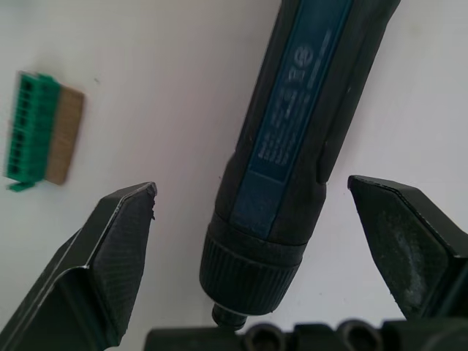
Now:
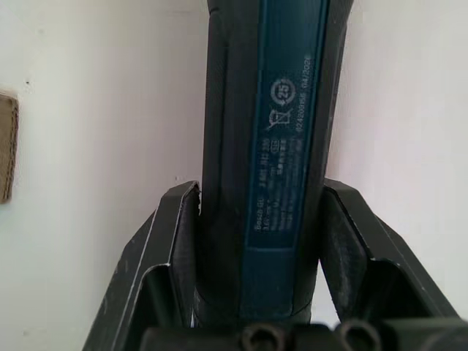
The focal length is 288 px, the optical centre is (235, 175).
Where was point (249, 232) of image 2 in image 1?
moved
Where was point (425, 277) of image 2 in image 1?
on the gripper
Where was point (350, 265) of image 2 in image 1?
on the gripper
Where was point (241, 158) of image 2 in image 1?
moved
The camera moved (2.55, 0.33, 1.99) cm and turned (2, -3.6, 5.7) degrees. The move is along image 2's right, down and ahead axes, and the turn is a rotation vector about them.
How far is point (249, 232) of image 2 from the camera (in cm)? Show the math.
Match in image 1: it moved, so can't triangulate
Estimated depth ≈ 7.0 cm
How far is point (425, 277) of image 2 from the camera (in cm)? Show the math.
Match in image 1: it moves with the camera, so can't triangulate
Estimated depth ≈ 5.7 cm
